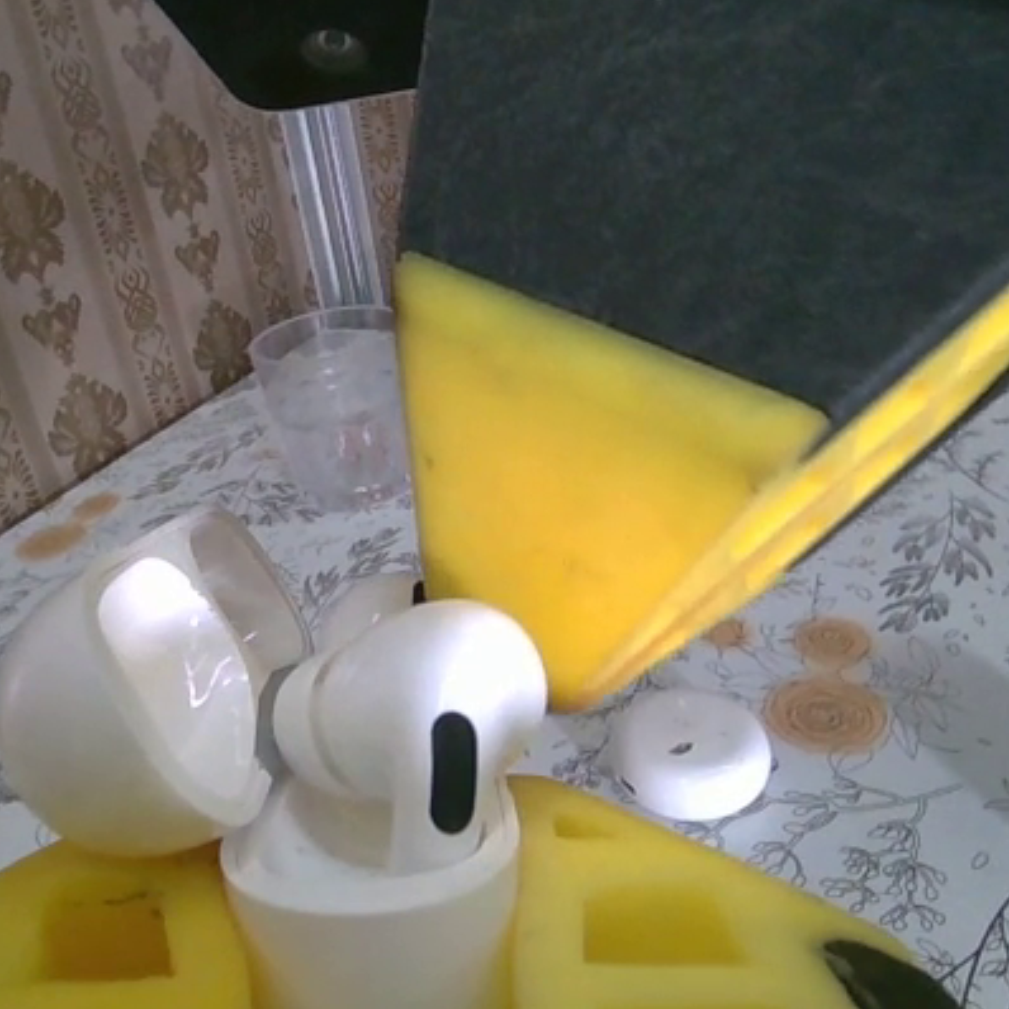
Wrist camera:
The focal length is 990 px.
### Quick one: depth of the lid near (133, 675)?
6 centimeters

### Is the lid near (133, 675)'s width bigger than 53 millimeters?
no

